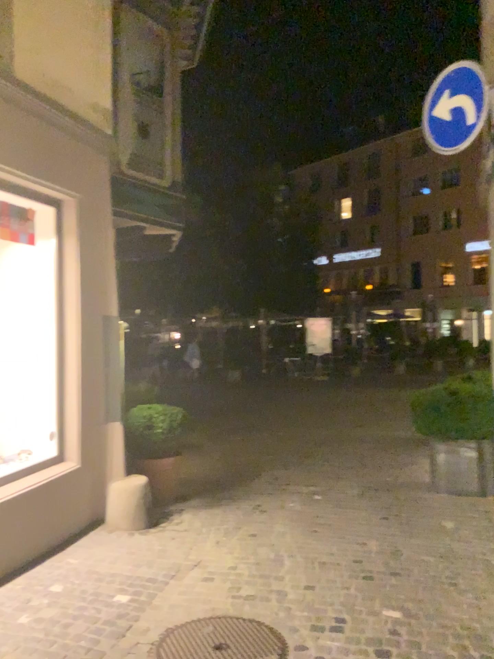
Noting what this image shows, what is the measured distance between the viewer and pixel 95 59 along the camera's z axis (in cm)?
468

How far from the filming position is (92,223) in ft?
15.5

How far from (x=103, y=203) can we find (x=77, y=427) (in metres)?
1.97

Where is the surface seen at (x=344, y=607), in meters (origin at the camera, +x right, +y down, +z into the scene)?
(0.60, 1.72, 3.27)

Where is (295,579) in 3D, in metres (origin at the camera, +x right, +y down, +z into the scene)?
(0.34, 1.75, 3.70)

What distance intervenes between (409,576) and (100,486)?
2.70 meters

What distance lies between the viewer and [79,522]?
453 cm

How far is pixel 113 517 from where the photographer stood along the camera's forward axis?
4.67 metres

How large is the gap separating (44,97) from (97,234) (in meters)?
1.18

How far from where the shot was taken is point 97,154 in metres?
4.69

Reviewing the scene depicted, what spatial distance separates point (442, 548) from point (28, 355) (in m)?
3.74

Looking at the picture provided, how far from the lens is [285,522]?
15.7ft

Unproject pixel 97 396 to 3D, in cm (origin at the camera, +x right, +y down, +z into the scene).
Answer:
(-133, 66, 486)

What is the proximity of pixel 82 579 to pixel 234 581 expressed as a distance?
1.04m

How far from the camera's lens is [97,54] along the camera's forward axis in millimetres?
4730

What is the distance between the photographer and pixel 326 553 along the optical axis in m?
4.12

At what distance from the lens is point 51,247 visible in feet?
15.4

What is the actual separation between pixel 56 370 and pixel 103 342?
0.47 meters
